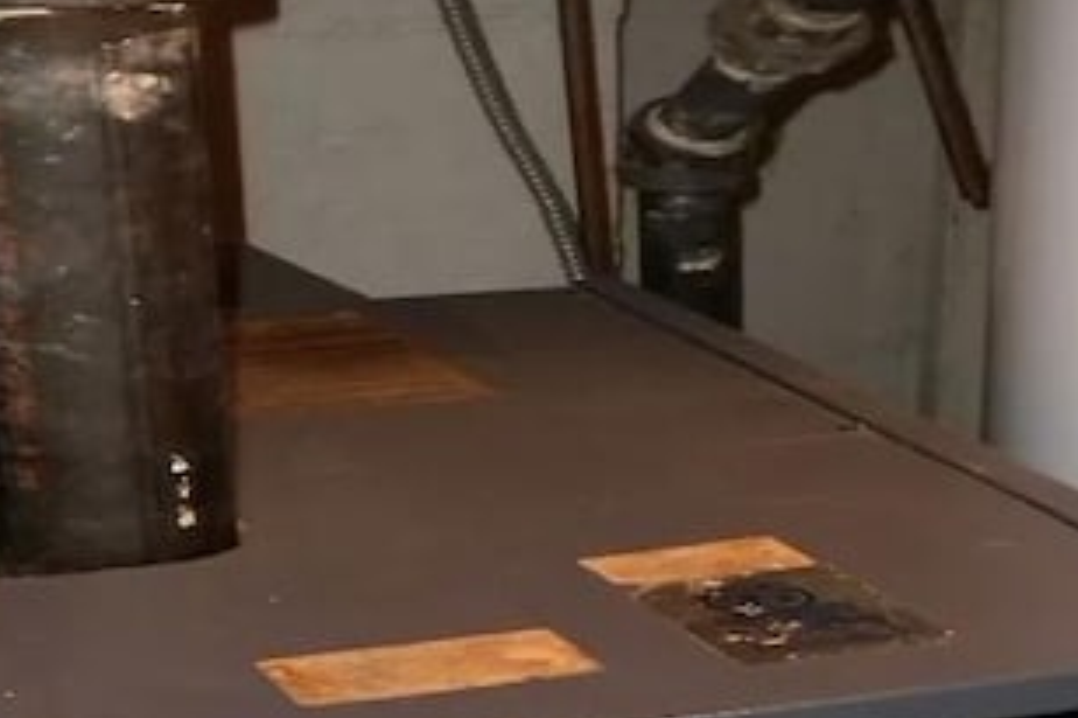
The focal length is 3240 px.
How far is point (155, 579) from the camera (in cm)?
127.5
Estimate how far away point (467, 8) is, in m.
1.855
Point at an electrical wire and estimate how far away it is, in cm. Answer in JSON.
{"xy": [498, 99], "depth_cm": 187.0}
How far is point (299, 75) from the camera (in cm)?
186.6
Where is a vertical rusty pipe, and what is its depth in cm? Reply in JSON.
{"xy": [71, 166], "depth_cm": 121.3}
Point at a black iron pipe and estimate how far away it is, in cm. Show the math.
Location: (691, 236)
Edge pixels: (673, 162), (712, 320)
Size in the image = √((712 − 673)² + (320 − 162)²) = 163 px
Actual size ≈ 9.2 cm
Distance = focal length × actual size ÷ size in the image = 3240 × 9.2 ÷ 163 = 182.9 cm
